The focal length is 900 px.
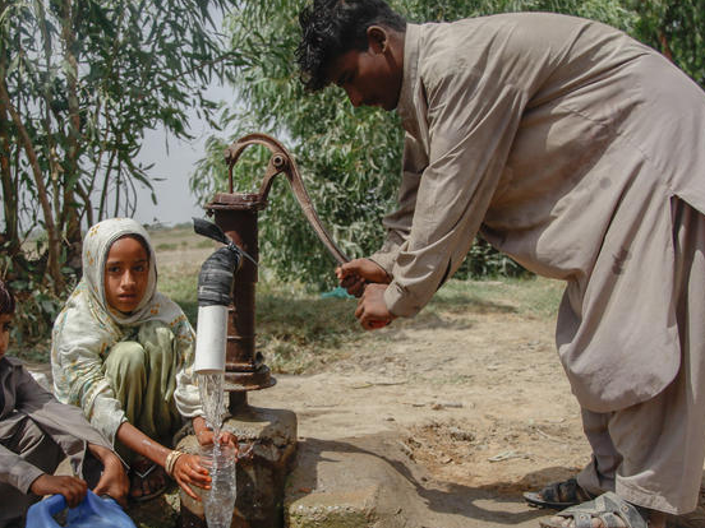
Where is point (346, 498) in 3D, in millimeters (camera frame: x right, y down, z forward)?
(-18, 716, 2723)

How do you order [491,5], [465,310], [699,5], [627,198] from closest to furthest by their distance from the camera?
[627,198]
[465,310]
[491,5]
[699,5]

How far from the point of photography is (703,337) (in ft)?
7.60

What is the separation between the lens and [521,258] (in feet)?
8.44

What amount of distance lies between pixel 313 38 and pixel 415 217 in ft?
1.80

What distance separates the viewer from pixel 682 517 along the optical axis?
9.02 feet

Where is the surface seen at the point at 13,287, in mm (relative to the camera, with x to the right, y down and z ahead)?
(-2164, 149, 5623)

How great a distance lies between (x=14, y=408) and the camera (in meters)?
2.67

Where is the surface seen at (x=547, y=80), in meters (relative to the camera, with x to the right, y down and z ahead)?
(0.50, -0.47, 2.43)

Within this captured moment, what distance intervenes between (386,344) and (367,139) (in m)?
2.70

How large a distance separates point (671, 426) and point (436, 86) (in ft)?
3.49

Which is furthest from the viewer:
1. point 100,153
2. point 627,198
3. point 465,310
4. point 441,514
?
point 465,310

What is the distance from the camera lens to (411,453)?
3.43 metres

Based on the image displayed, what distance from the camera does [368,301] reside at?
101 inches

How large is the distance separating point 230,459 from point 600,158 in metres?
1.32

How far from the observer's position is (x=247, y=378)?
2.77 meters

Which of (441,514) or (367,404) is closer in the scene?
(441,514)

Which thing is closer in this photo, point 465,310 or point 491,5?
point 465,310

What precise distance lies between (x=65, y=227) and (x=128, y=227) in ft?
10.3

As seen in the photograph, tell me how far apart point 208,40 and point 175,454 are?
3921 mm

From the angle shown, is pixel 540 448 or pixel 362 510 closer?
pixel 362 510

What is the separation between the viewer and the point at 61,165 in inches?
219

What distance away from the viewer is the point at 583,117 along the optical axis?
2.41 meters
